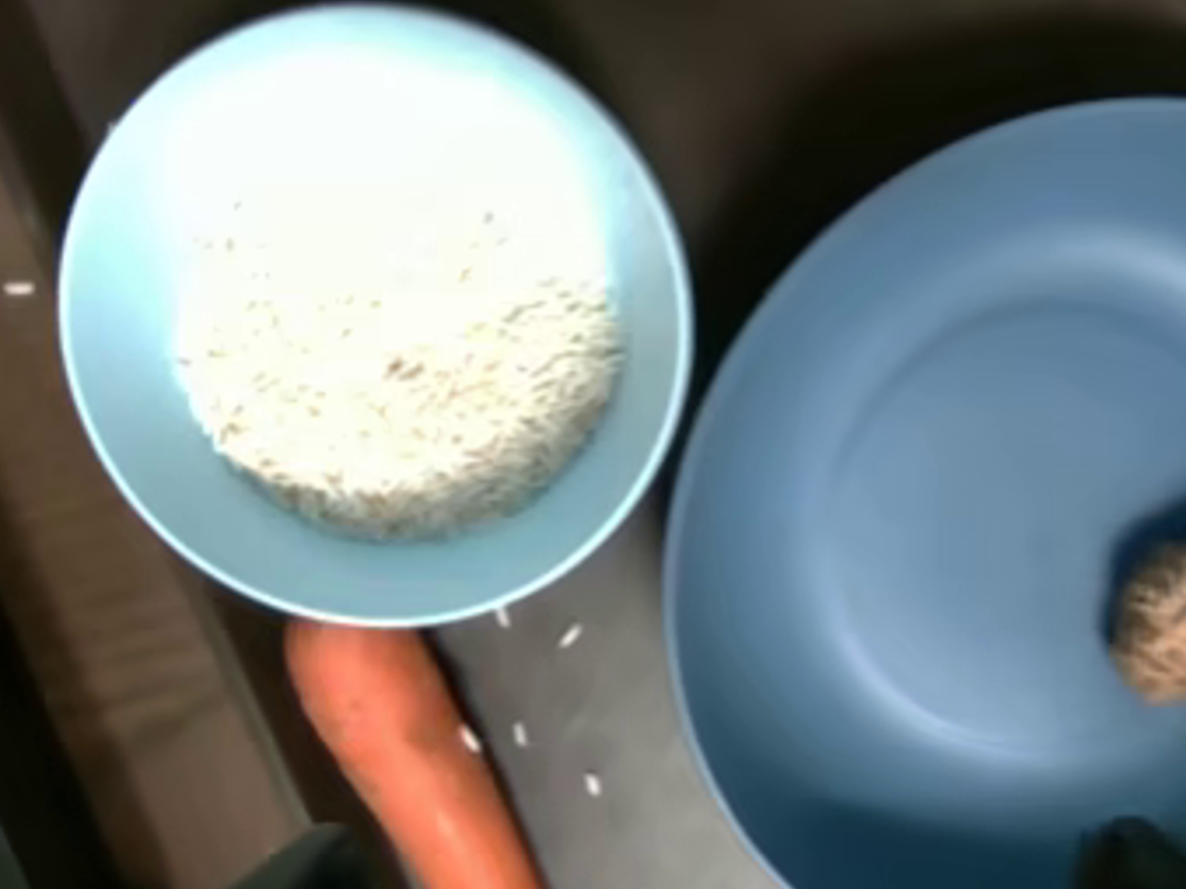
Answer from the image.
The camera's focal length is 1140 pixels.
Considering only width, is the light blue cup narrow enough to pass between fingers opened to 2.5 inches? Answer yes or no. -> No
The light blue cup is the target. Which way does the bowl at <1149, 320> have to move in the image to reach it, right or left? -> Left
